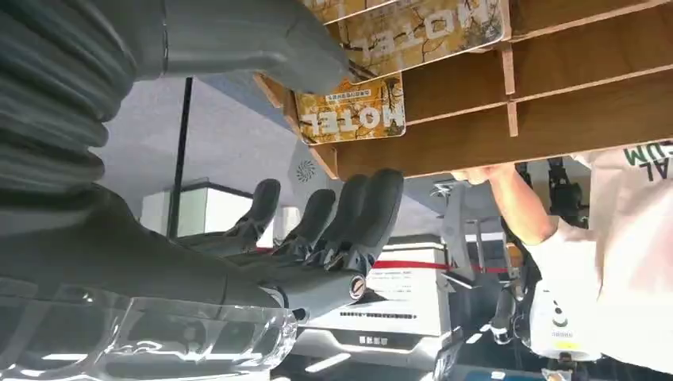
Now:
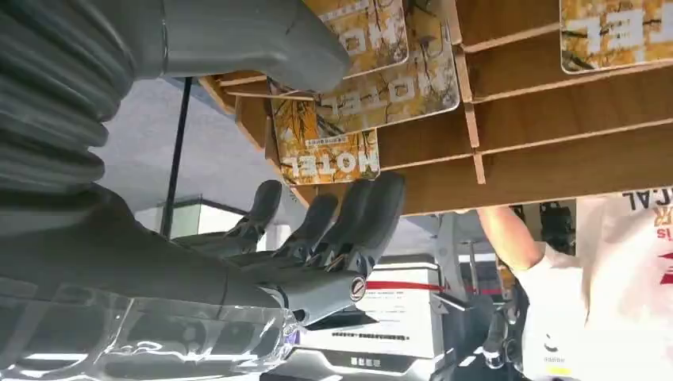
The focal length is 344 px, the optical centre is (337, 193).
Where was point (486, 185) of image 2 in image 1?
[518, 138]
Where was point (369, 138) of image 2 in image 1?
[394, 90]
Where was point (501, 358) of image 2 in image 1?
[508, 334]
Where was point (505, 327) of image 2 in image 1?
[513, 303]
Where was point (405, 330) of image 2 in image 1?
[412, 309]
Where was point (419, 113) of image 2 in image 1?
[459, 48]
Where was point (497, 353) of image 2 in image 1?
[504, 329]
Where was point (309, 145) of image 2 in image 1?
[329, 101]
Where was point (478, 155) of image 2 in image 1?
[513, 104]
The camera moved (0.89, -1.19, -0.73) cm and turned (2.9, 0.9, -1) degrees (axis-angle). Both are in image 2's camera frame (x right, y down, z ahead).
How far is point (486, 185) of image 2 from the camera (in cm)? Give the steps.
In image 1: (518, 138)
Lens distortion: small
With the camera's turn undone = (518, 138) rotated by (-2.9, -0.9, 1) degrees = (511, 159)
Parallax in y = 159 - 185 = -26 px
Pixels from centre = 159 - 193 = -34 px
Depth = (focal length * move down - pixels from centre * move ahead) / parallax = (344 * (-1.19) - (-34) * (-0.73)) / (-26) = (-409.36 - 24.82) / (-26) = -434.18 / (-26) = 16.7 cm
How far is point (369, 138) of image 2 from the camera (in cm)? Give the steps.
In image 1: (394, 90)
Lens distortion: small
With the camera's turn undone = (394, 90) rotated by (-2.9, -0.9, 1) degrees = (389, 110)
Parallax in y = 110 - 138 = -28 px
Pixels from centre = 110 - 193 = -83 px
Depth = (focal length * move down - pixels from centre * move ahead) / parallax = (344 * (-1.19) - (-83) * (-0.73)) / (-28) = (-409.36 - 60.59) / (-28) = -469.95 / (-28) = 16.8 cm
